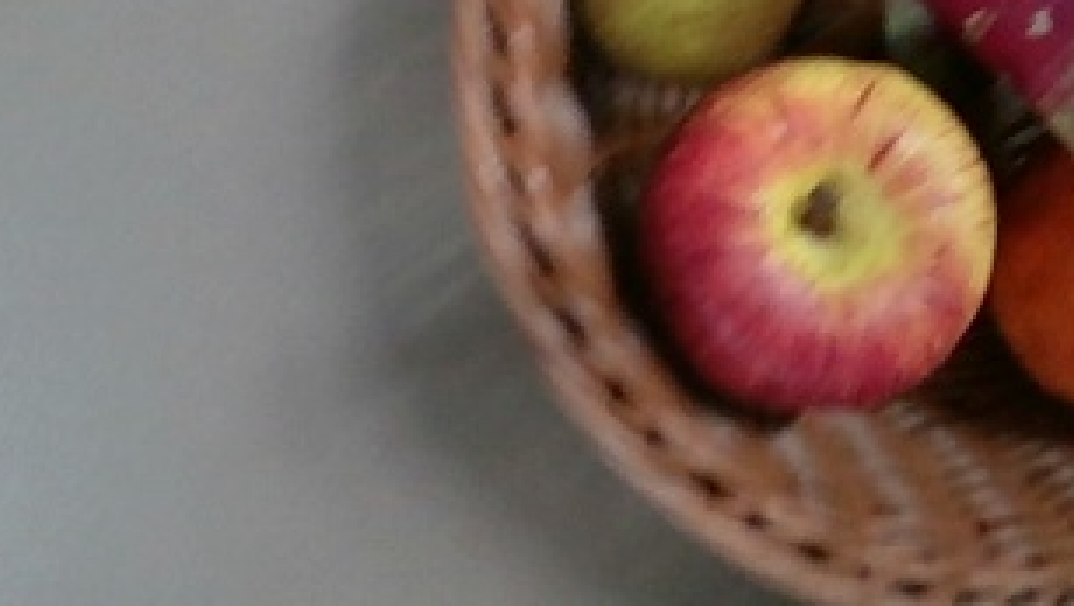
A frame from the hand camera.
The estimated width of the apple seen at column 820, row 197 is 6.8 centimeters.
